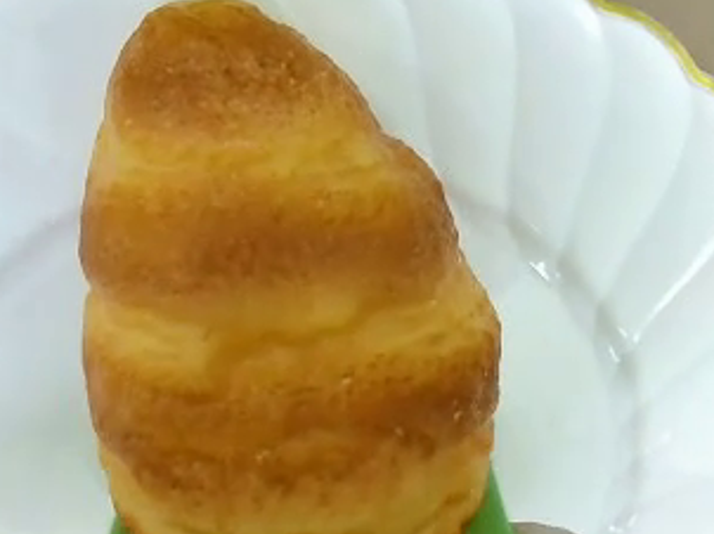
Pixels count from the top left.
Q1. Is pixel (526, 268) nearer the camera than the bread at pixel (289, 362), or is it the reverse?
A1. The bread at pixel (289, 362)

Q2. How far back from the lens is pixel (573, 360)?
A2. Roughly 15.0 cm

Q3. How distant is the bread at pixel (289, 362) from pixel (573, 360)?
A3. Roughly 6.7 cm

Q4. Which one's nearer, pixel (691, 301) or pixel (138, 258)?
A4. Pixel (138, 258)

